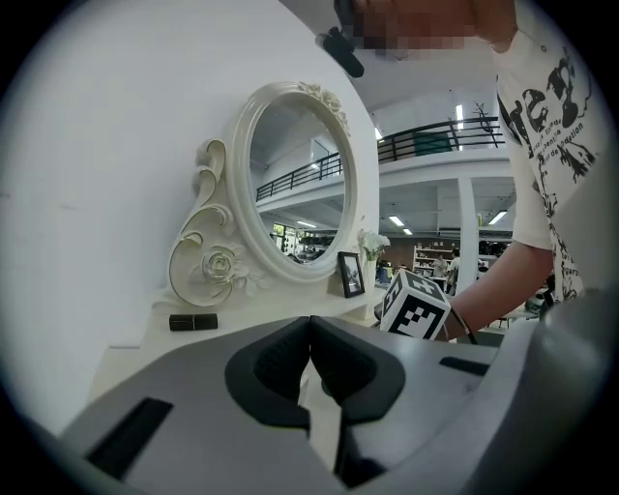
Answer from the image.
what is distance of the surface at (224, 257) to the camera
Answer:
about 25.4 centimeters
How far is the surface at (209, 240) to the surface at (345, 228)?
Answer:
about 51.7 centimeters
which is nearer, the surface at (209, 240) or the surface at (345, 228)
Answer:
the surface at (209, 240)
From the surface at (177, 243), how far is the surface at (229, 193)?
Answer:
about 13.2 centimeters
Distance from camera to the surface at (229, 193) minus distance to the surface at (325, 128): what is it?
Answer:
about -25.2 centimeters
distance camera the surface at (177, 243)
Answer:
about 20.0 centimeters
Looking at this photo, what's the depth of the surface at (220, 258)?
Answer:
about 24.6 centimeters
